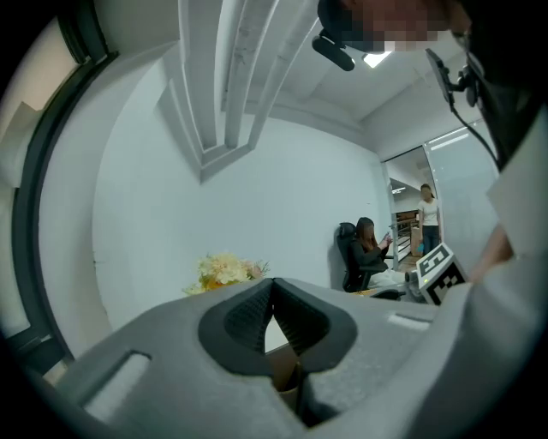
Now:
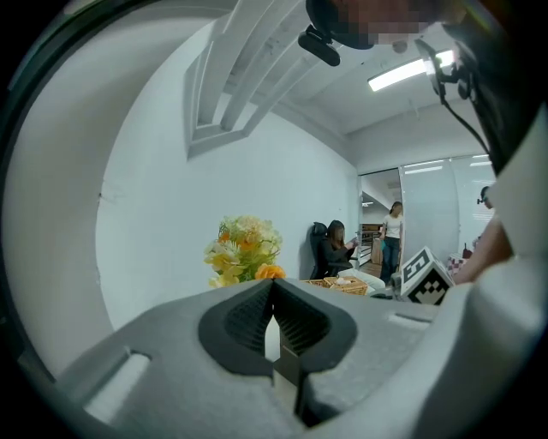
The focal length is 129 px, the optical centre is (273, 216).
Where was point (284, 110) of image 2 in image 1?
[287, 112]
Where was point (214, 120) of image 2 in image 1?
[218, 141]
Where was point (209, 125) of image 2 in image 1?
[214, 147]
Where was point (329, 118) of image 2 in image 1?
[337, 109]
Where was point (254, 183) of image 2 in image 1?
[269, 194]
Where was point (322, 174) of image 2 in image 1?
[341, 169]
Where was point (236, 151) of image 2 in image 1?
[246, 166]
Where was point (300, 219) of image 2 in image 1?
[324, 222]
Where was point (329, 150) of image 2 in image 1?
[344, 142]
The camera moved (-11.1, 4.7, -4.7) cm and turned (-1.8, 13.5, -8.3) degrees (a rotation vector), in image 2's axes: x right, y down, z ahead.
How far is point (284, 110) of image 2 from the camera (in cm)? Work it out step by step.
Match in image 1: (287, 112)
Lens distortion: too large to triangulate
Estimated depth ~ 155.4 cm
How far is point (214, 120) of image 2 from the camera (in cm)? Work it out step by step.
Match in image 1: (218, 141)
Lens distortion: too large to triangulate
Estimated depth ~ 103.8 cm
